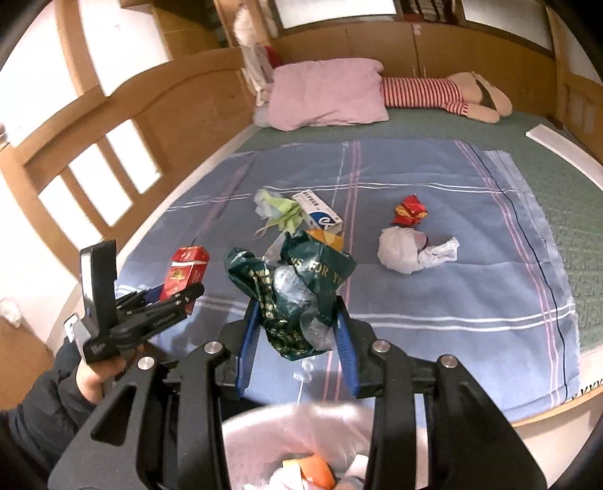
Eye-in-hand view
Measured from the camera, the red wrapper located at (409, 211) is 36 cm away.
In this photo, of the pink pillow located at (324, 94) and the pink liner located at (298, 437), the more distant one is the pink pillow.
The spot at pixel (121, 132) appears at a camera distance of 46 cm.
The vector from the red wrapper located at (409, 211) to the small white box located at (320, 213) has a length of 16 cm.
Looking through the camera, the striped plush toy located at (445, 94) is about 71 cm away.
The nearer to the camera, of the white crumpled bag located at (407, 251) and the small white box located at (320, 213), is the white crumpled bag.
Measured in 3D, the distance from the crumpled dark green plastic bag located at (292, 290) to the spot at pixel (121, 132) is 71 cm.
